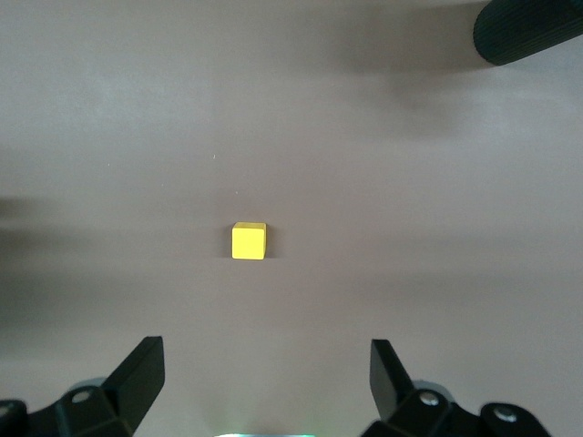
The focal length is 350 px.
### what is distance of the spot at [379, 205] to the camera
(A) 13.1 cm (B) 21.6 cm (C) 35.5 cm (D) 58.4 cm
(D) 58.4 cm

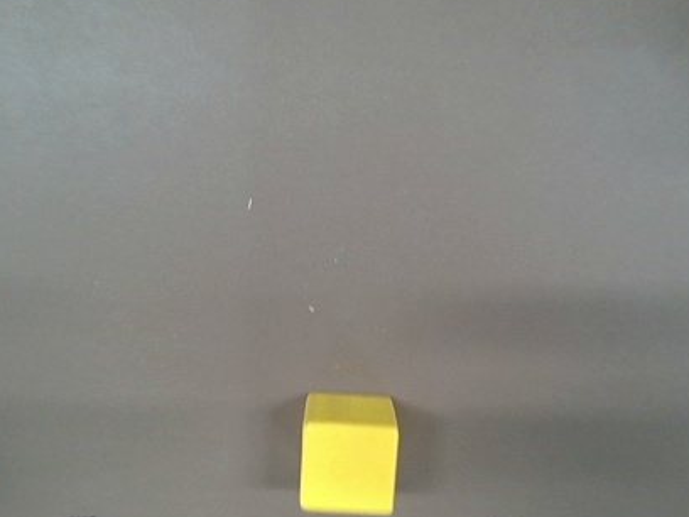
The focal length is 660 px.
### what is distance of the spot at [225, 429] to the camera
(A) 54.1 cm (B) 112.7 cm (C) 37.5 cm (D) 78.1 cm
(C) 37.5 cm

